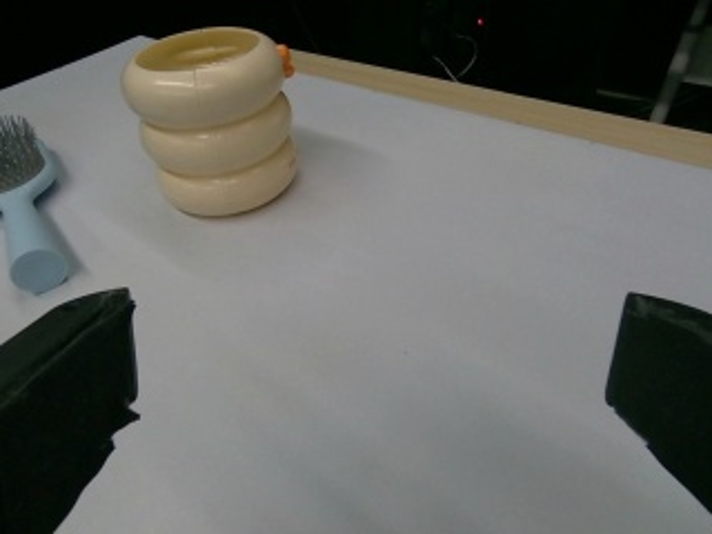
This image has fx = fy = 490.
1. More than 60 cm between the camera and the spot at (154, 312)? Reply YES or NO.
NO
2. Let me check the distance from the spot at (152, 390) to the spot at (154, 312). Reply in plain English.
roughly 5.3 cm
3. The spot at (105, 423) and the spot at (243, 332): distance? Reply in plain English.
Close to 18.1 cm.
